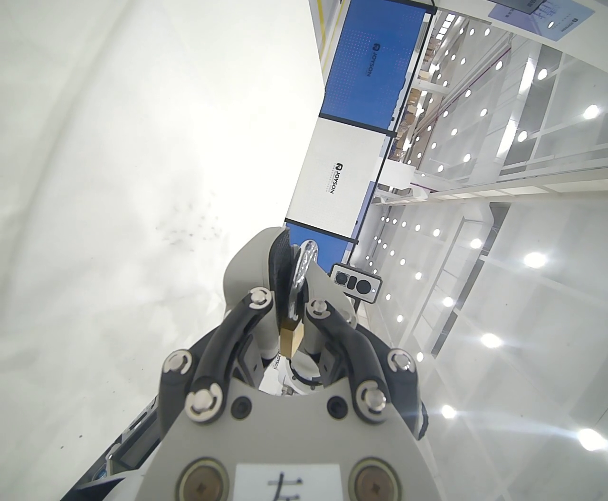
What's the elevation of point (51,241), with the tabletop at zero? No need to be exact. Its height is 0cm.
